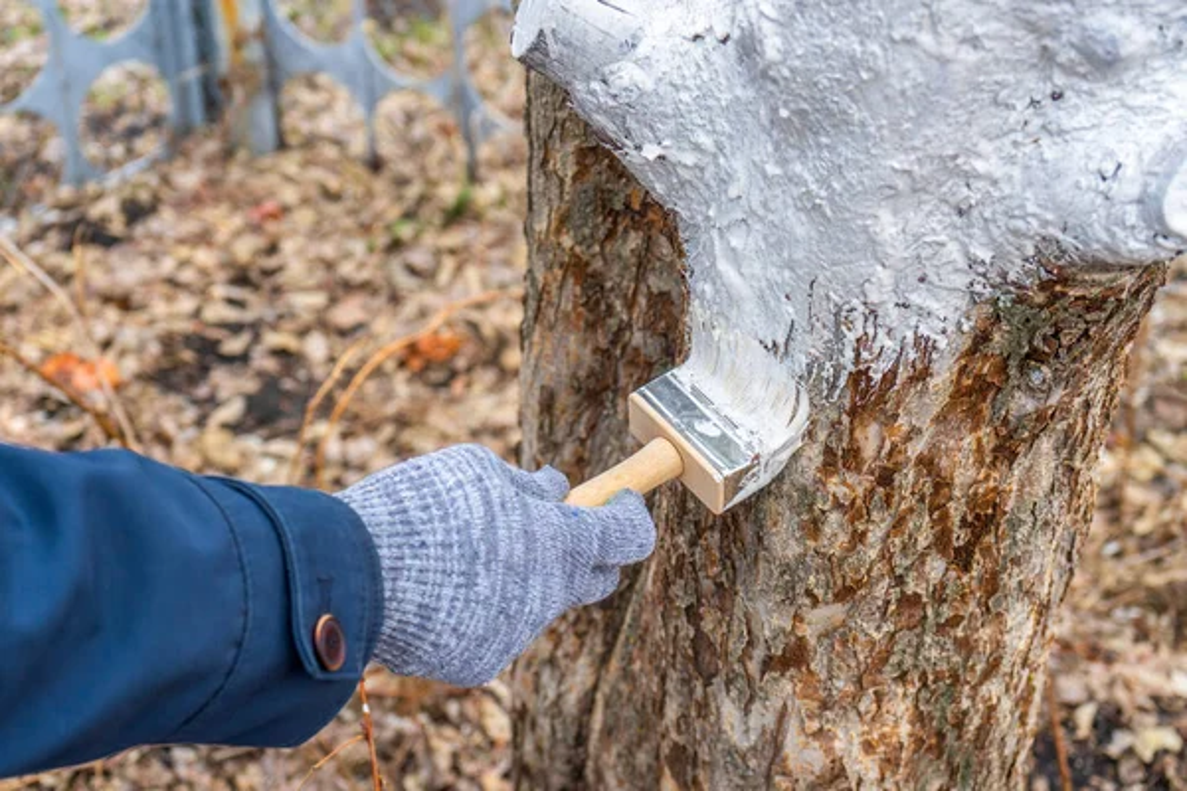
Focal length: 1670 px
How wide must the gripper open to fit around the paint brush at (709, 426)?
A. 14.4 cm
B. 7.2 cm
B. 7.2 cm
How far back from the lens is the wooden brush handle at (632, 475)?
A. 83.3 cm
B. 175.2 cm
A. 83.3 cm
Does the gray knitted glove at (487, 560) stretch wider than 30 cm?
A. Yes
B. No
B. No
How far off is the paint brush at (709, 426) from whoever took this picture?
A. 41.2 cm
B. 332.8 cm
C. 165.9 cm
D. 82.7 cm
D. 82.7 cm
